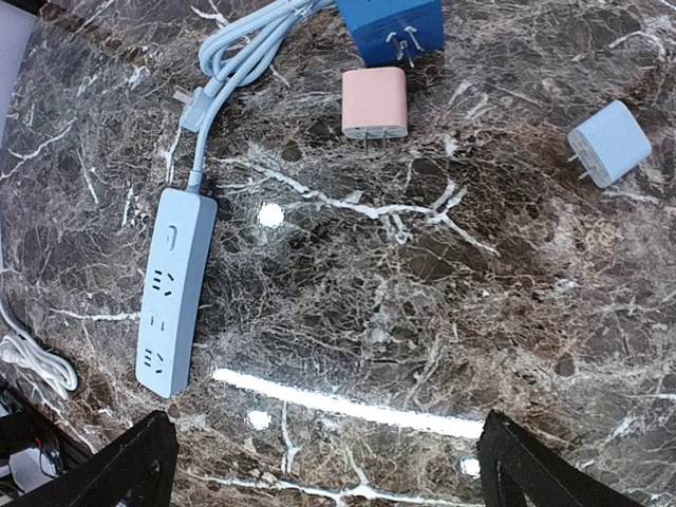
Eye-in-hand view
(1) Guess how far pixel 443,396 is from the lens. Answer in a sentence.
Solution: The estimated depth of pixel 443,396 from the camera is 22.8 cm.
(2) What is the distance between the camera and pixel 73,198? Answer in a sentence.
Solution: The estimated depth of pixel 73,198 from the camera is 34.9 cm.
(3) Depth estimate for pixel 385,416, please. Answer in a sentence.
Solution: The depth of pixel 385,416 is 24.0 cm.
